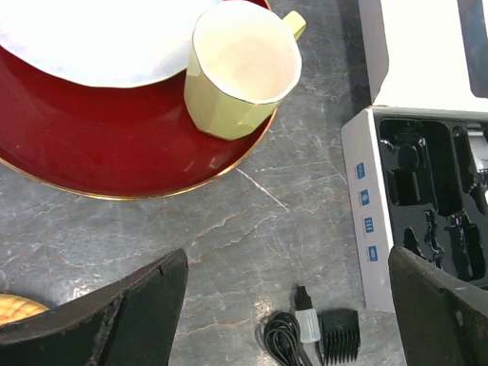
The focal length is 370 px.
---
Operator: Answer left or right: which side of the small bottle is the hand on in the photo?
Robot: Left.
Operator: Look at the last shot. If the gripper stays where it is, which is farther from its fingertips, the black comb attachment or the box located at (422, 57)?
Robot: The box.
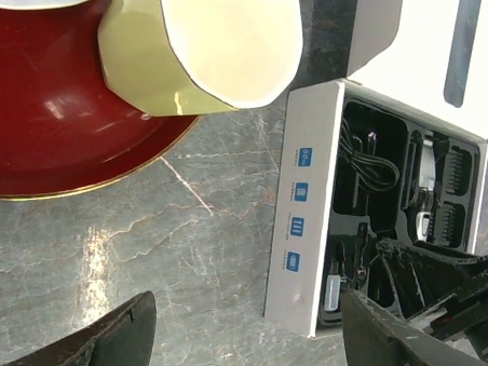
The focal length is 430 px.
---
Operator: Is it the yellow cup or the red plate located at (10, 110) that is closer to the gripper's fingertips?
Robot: The yellow cup.
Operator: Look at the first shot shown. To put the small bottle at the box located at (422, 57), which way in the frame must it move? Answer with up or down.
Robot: Up.
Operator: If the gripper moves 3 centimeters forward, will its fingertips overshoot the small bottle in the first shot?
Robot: No.
